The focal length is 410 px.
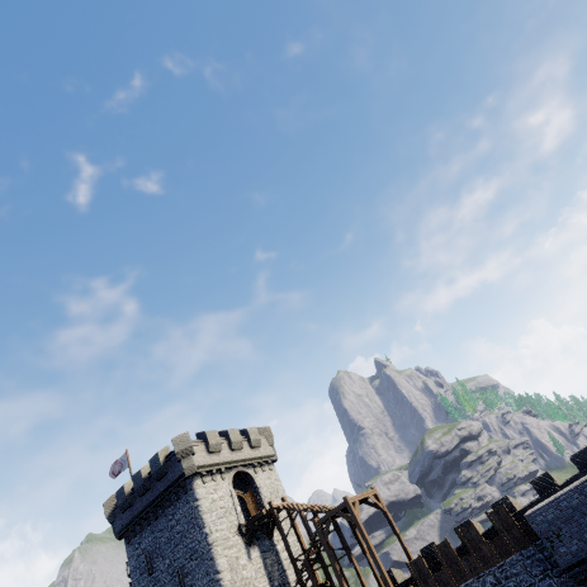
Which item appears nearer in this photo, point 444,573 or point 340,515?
point 444,573

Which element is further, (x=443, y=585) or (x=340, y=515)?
(x=340, y=515)

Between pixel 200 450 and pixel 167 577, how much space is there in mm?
8891

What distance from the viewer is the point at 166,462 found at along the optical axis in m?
34.2

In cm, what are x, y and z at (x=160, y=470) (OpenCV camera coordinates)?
(-1053, 1396, 3392)

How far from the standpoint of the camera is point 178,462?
3325 centimetres

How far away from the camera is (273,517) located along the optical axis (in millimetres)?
34410

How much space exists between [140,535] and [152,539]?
1.72 metres

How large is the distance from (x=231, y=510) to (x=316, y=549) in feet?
24.7

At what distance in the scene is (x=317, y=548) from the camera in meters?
29.5

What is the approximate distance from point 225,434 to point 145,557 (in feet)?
34.6

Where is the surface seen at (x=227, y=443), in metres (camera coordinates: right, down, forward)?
(-5.71, 13.01, 37.14)

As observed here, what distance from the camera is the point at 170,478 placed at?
3362cm

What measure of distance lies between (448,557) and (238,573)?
14.8m

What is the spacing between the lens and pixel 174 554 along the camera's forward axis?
3227cm

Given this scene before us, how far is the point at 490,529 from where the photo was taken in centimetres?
2587

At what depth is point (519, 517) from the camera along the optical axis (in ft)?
82.1

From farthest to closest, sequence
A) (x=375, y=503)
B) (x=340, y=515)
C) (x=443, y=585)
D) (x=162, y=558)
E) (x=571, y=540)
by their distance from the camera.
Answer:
(x=162, y=558), (x=375, y=503), (x=340, y=515), (x=443, y=585), (x=571, y=540)

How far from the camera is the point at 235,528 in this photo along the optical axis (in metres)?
32.4

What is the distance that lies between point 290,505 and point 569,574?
1904cm

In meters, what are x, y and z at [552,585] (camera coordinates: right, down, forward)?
(13.15, 14.60, 20.79)

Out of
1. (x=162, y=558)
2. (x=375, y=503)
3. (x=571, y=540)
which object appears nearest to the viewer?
(x=571, y=540)

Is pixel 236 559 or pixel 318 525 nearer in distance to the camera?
pixel 318 525
